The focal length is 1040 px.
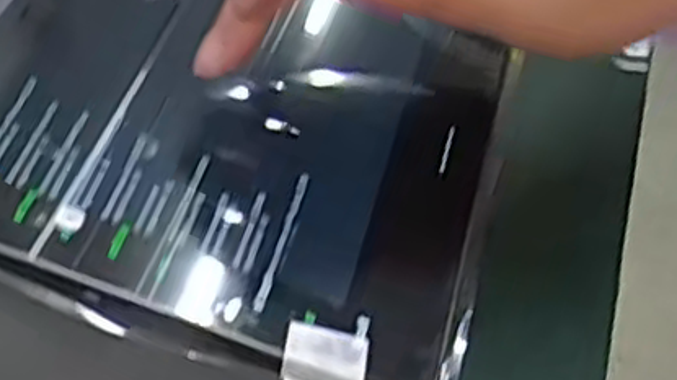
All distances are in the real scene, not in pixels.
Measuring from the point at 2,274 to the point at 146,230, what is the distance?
0.04m

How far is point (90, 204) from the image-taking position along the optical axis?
270mm

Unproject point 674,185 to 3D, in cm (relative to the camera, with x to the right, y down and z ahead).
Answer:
(40.8, -0.8, 133.0)

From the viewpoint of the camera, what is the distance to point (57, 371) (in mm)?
246

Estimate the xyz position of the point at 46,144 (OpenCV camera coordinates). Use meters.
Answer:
(-0.079, -0.012, 0.276)

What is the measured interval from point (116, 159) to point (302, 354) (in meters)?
0.07

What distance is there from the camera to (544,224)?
1.178 ft

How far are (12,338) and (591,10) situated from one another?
0.16m

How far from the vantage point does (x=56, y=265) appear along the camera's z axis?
257 millimetres

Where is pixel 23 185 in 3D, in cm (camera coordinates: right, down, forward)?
(-8.3, -0.1, 26.8)

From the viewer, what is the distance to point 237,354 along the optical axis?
0.846ft

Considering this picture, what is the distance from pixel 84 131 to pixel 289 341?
8.1 cm

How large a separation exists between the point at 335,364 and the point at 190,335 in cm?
3.6

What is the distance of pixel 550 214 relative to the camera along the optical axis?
0.36 m

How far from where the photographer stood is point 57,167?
0.27m

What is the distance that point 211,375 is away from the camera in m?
0.26

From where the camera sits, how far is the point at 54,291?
0.26 m
